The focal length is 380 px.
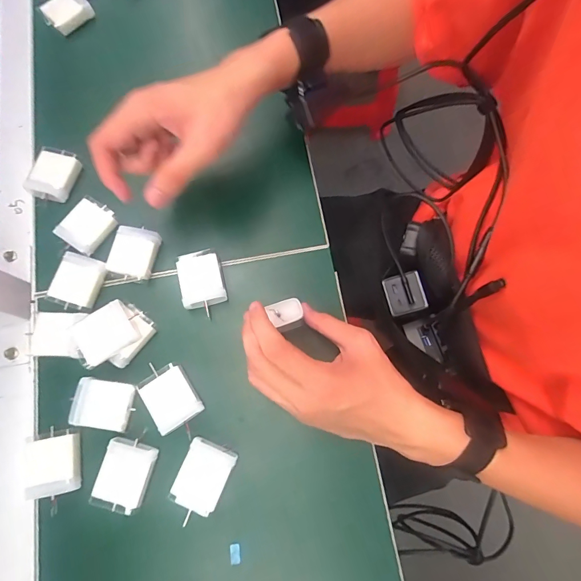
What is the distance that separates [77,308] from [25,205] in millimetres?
142

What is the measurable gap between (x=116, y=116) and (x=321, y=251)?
0.697 ft

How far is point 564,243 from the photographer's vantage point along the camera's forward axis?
10.50 inches

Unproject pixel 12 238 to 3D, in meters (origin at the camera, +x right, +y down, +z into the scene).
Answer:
(-0.284, -0.053, 0.384)

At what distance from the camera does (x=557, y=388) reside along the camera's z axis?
1.116ft

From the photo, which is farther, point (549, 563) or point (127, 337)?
point (549, 563)

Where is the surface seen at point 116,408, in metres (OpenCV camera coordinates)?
(-0.154, 0.105, 0.334)

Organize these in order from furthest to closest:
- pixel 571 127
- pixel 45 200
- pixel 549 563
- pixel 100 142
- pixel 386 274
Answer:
pixel 549 563 → pixel 386 274 → pixel 45 200 → pixel 100 142 → pixel 571 127

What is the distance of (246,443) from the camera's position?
33.7 cm

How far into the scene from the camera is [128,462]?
1.054 feet

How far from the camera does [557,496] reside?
297 mm

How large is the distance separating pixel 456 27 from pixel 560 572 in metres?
1.422

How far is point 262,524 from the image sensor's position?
32.6 cm

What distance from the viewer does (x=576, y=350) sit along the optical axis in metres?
0.286

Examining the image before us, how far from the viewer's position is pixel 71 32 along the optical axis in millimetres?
448

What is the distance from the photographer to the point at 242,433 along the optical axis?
339 mm

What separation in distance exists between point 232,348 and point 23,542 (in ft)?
0.755

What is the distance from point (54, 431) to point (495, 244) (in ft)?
1.451

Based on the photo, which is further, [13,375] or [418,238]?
[418,238]

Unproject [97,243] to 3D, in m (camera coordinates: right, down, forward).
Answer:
(-0.191, -0.046, 0.374)

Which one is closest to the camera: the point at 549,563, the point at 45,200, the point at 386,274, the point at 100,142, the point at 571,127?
the point at 571,127

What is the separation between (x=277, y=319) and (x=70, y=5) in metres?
0.457

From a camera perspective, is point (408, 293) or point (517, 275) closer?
point (517, 275)
